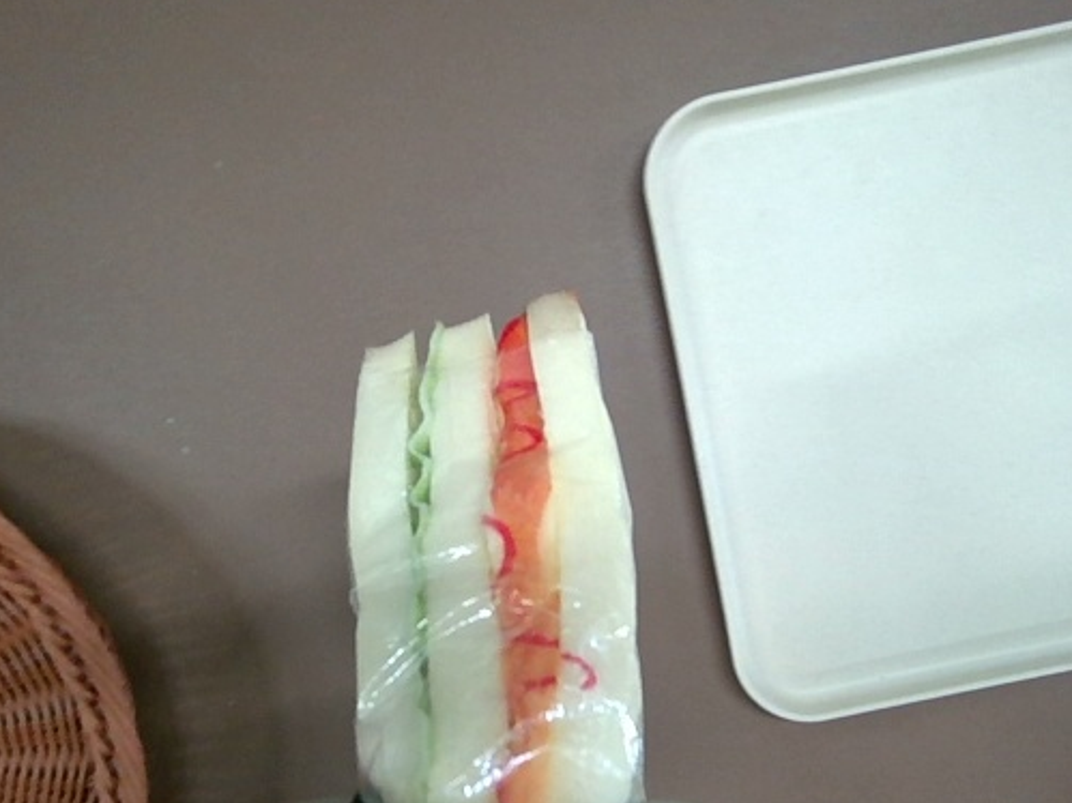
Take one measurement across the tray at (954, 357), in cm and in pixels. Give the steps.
Physical size ≈ 27.2 cm
Edge pixels: (940, 50), (1058, 672)
Size in pixels = √((1058 - 940)² + (672 - 50)²) = 633 px
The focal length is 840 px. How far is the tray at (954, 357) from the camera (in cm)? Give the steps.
Depth = focal length · physical size / size in pixels = 840 · 27.2 / 633 = 36.1 cm
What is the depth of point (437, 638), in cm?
13.2
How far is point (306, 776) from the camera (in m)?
0.373
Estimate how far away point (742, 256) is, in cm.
34.9
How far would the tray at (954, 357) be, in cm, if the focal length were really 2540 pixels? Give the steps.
Depth = focal length · physical size / size in pixels = 2540 · 27.2 / 633 = 109.1 cm
